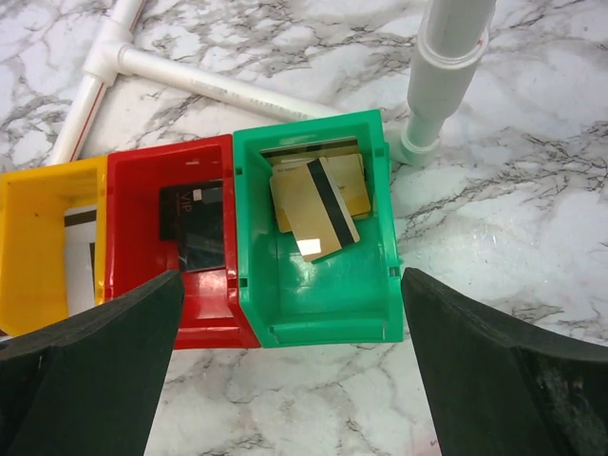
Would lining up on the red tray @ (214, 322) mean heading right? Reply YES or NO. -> NO
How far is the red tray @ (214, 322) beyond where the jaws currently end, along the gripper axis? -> About 2.8 inches
